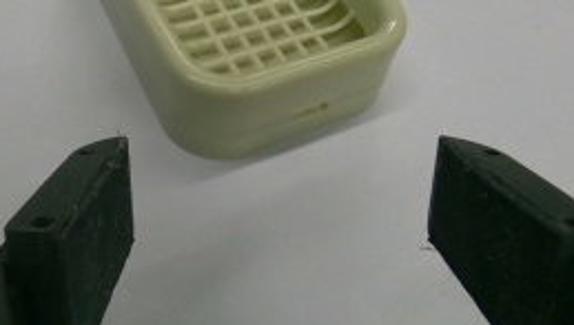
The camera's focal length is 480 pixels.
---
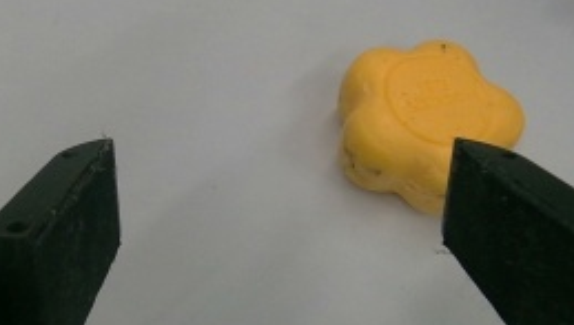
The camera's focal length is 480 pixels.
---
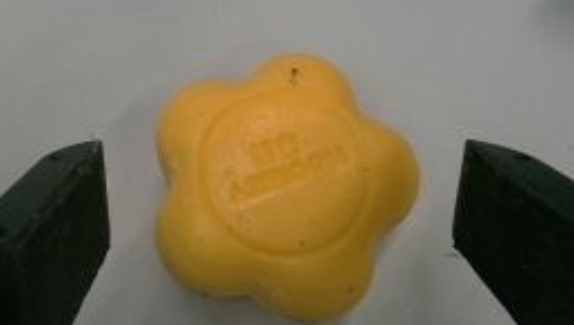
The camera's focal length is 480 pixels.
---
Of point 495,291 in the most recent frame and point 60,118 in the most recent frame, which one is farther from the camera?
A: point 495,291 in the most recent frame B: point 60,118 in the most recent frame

B

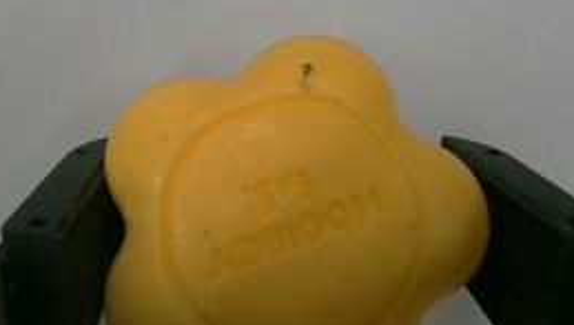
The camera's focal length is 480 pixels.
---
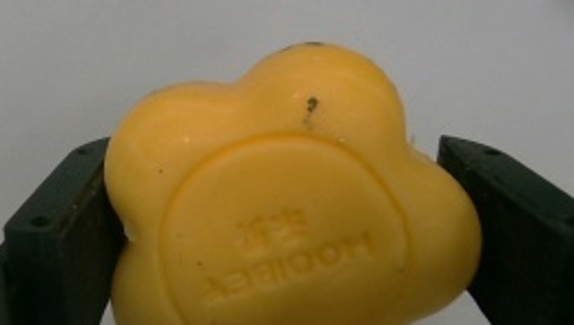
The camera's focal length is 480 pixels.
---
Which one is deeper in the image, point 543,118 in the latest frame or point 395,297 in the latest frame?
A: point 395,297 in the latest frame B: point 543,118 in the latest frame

B

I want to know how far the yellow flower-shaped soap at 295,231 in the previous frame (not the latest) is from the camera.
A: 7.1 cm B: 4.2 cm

A

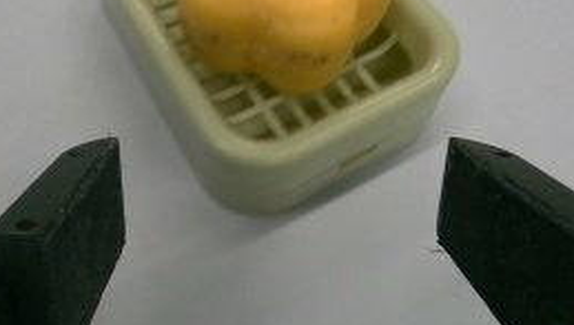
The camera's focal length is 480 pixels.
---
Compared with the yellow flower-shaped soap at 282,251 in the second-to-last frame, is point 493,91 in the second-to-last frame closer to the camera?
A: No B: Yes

A

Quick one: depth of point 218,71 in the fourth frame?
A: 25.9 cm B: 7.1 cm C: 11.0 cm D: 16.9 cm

C

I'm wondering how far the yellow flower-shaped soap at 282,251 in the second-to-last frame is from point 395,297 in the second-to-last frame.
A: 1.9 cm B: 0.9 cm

A

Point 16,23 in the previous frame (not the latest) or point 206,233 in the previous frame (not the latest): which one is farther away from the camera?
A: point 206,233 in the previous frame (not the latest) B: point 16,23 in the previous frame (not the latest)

B

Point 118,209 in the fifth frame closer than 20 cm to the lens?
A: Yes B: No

A

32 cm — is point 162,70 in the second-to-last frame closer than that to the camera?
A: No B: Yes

B

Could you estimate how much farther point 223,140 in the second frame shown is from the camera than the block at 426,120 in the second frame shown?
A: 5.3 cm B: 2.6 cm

B

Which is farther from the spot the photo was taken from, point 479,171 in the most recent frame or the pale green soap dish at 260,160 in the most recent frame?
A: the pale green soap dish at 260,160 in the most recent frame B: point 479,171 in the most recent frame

A

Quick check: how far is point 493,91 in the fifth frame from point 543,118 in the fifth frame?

1.9 cm

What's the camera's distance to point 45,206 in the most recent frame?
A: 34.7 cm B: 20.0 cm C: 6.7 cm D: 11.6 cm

C

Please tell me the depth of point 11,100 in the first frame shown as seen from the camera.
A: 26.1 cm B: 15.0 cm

B

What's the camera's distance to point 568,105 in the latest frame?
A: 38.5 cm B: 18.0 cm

B

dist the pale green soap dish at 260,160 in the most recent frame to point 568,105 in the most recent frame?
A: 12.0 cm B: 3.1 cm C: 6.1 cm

A

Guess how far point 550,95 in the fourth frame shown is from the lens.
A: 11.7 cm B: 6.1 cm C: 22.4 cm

A

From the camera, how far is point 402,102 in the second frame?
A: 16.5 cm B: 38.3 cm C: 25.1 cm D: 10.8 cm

A

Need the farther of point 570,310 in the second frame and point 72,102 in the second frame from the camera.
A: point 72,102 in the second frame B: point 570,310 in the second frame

A

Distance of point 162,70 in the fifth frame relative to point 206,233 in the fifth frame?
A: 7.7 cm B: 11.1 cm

B

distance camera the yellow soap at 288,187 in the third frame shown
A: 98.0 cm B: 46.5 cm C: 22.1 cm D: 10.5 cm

D

